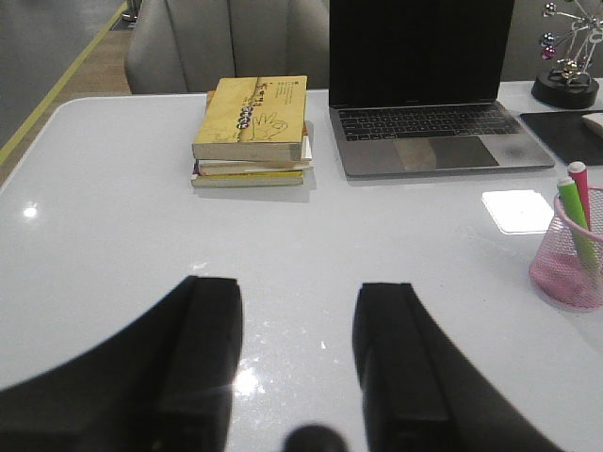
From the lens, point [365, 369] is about 3.7 in away.
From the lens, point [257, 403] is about 15.7 in away.
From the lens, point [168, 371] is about 3.2 in away.
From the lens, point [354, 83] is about 31.0 in away.
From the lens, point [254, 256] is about 21.0 in away.
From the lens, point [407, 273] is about 20.2 in away.
